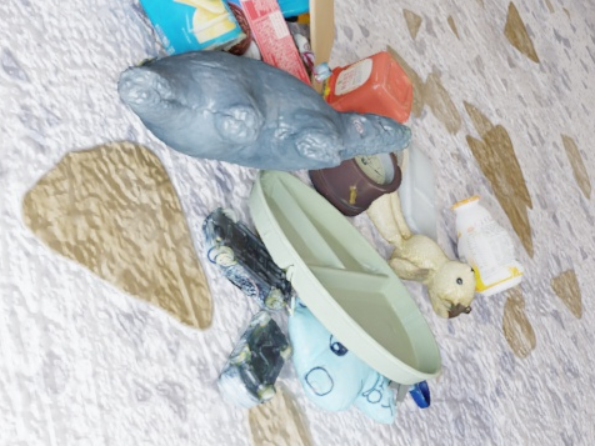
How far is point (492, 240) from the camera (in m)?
1.270
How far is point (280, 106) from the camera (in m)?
0.898
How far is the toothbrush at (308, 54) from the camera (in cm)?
107.3
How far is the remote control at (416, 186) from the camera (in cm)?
127.3
